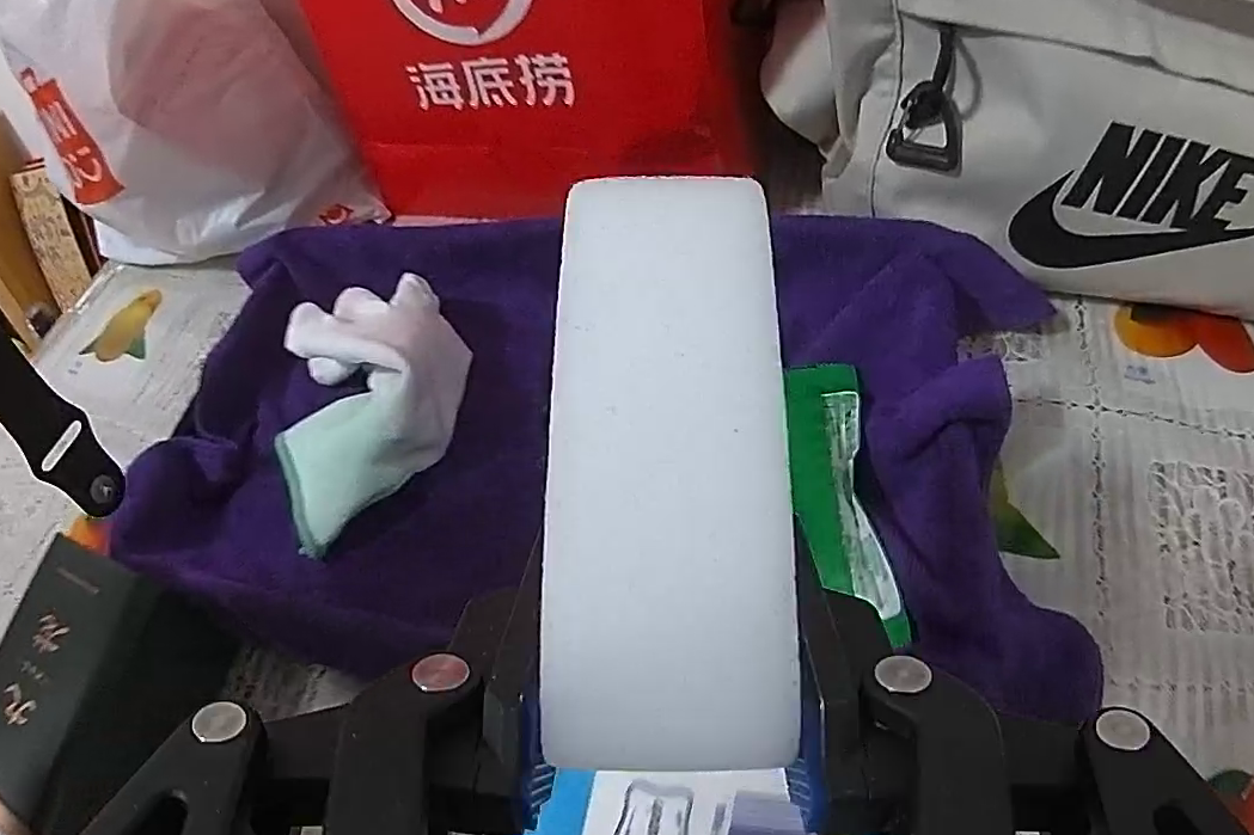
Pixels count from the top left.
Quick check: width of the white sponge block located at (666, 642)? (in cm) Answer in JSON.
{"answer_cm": 2.9}
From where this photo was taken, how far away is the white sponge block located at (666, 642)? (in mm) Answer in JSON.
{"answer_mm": 79}
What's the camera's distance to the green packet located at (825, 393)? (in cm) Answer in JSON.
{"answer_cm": 27.3}
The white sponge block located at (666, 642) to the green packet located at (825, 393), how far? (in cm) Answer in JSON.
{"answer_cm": 20.3}
